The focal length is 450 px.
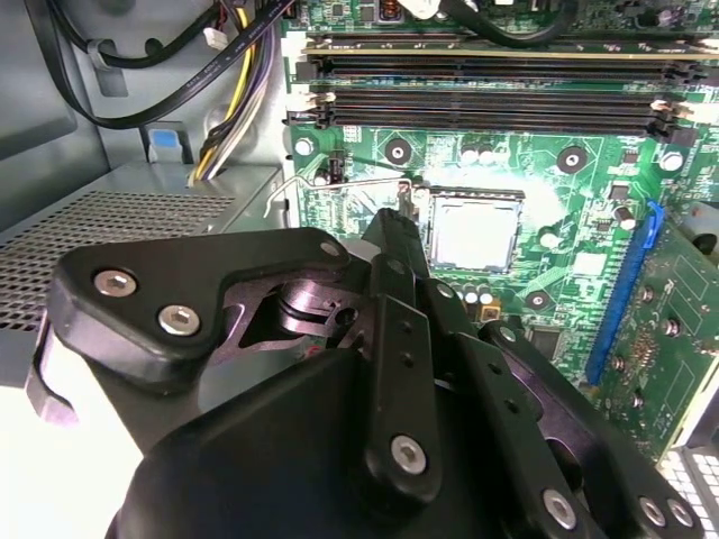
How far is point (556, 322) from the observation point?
23.7 cm

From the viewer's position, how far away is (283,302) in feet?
0.368

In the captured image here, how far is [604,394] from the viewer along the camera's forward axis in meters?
0.227

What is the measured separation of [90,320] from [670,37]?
198 mm

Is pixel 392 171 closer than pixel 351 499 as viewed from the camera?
No

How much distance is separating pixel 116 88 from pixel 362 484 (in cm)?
23.0

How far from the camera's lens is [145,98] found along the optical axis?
218 millimetres

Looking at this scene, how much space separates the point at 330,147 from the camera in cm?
20.6

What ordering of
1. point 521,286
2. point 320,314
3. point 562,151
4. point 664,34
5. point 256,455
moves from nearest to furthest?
point 256,455 < point 320,314 < point 664,34 < point 562,151 < point 521,286

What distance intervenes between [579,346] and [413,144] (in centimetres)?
14.4

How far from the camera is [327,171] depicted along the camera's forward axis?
21.1 cm

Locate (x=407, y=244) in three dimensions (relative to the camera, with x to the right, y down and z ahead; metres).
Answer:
(0.016, -0.007, 0.145)

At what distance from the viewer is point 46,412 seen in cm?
7.9

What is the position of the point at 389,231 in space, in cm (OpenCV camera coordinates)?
(1.0, -1.2, 14.6)

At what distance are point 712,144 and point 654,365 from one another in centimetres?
9.3

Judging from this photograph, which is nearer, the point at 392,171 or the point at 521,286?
the point at 392,171

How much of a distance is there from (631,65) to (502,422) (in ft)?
0.504

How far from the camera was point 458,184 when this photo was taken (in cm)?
20.4

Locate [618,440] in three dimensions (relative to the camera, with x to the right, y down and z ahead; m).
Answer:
(0.056, 0.037, 0.094)

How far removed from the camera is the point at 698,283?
15.8 cm

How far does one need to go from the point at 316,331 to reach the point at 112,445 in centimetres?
5.7

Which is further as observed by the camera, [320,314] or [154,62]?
[154,62]

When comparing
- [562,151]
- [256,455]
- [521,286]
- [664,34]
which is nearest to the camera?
[256,455]
